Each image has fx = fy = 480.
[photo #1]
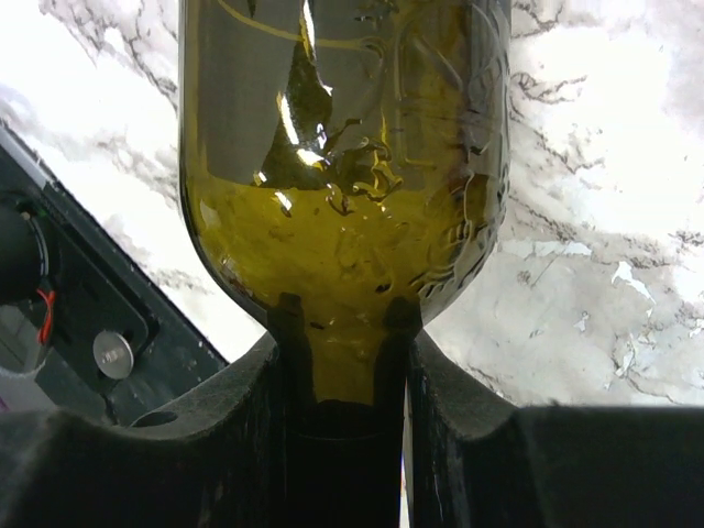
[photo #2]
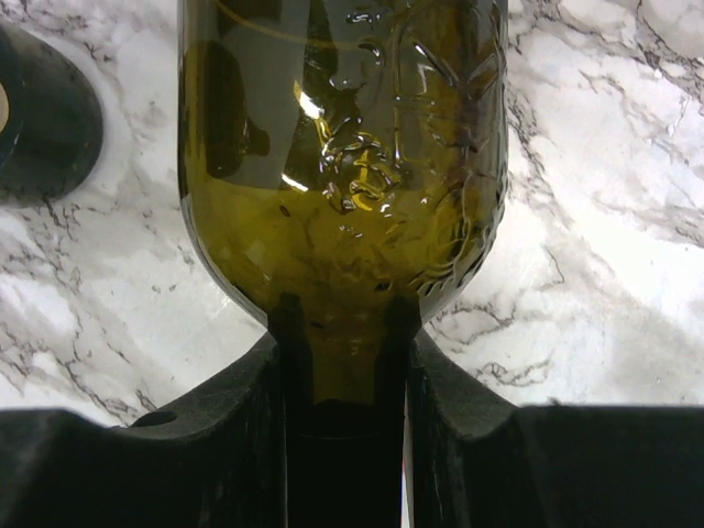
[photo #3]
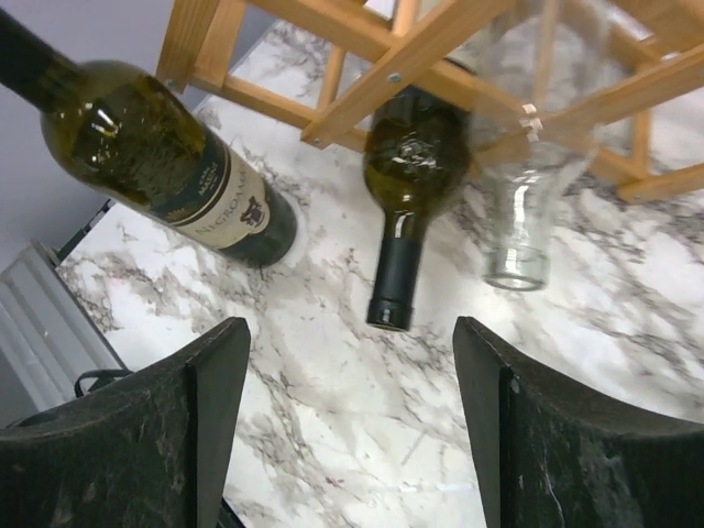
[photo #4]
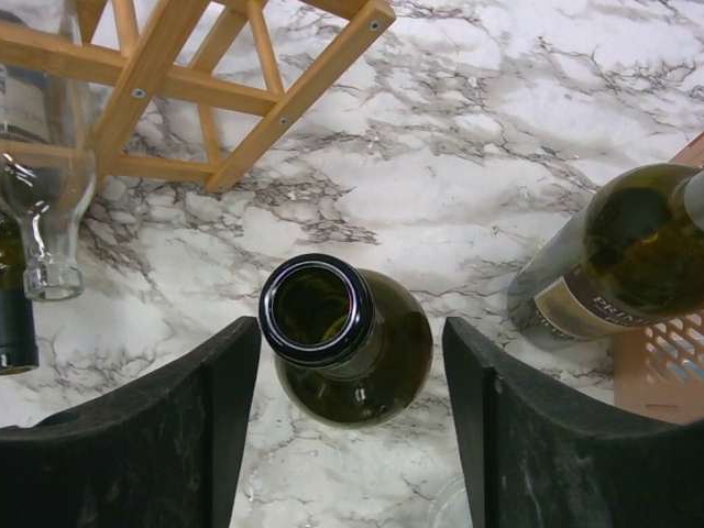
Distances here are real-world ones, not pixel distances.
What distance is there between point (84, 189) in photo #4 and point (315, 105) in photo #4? 232 millimetres
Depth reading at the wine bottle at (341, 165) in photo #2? 95 millimetres
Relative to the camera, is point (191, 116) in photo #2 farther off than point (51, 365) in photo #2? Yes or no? No
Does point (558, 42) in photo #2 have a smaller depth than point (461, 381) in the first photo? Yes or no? No
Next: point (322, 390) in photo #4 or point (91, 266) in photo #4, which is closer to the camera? Point (322, 390) in photo #4
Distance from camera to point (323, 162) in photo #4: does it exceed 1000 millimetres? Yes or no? No
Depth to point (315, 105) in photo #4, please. 464 millimetres
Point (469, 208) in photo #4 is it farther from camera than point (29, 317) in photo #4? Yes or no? Yes
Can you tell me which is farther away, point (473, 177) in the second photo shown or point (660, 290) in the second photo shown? Point (660, 290) in the second photo shown
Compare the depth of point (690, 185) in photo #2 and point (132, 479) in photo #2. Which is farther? Point (690, 185) in photo #2
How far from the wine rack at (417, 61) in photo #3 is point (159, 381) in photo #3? 210 millimetres
